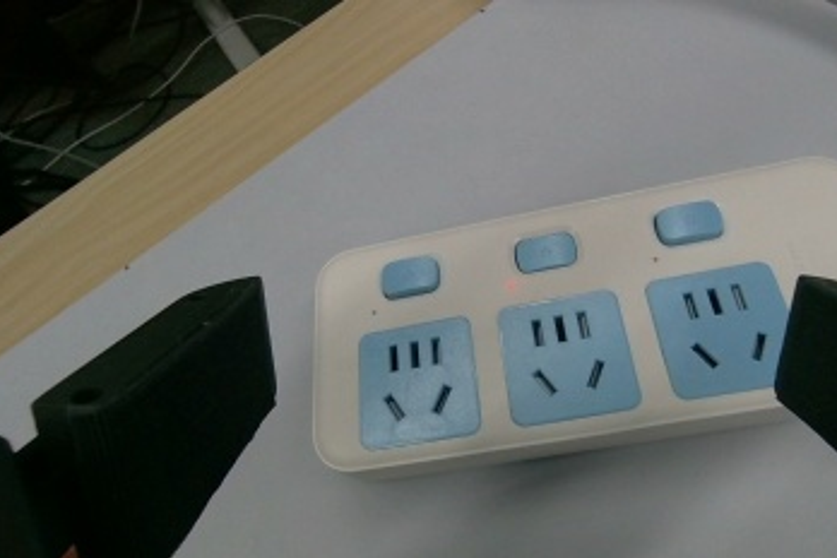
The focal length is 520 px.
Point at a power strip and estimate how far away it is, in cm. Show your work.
Position in the image: (566, 330)
Edge pixels: (588, 203), (634, 442)
Span in pixels = sqrt((634 - 588)^2 + (442 - 203)^2) = 243 px
Real span: about 7.2 cm
Depth = focal length * real span / span in pixels = 520 * 7.2 / 243 = 15.4 cm
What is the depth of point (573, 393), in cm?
13.8
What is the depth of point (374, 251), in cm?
17.0
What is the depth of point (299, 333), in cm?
19.5
